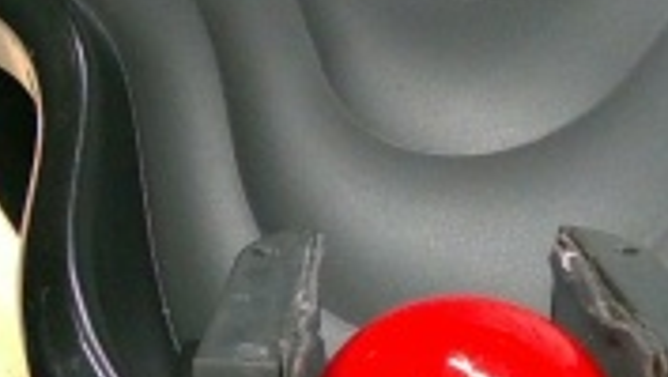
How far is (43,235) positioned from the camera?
117 millimetres

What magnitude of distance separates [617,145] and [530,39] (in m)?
0.03

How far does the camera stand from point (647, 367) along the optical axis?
0.07 m

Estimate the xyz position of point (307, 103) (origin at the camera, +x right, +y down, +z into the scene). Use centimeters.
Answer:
(-0.5, -1.7, 17.4)

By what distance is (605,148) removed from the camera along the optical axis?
153mm

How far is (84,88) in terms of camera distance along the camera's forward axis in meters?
0.14

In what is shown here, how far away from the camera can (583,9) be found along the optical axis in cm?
16.8

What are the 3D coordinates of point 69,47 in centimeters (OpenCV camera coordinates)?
(-4.8, -2.6, 15.4)

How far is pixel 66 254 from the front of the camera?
0.367 ft

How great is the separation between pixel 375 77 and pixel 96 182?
69mm

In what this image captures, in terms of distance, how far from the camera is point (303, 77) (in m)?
0.18

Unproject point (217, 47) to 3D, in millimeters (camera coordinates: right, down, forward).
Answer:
(-25, -30, 182)

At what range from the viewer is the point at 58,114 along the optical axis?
5.55 inches

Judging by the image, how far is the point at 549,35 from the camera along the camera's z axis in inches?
6.62
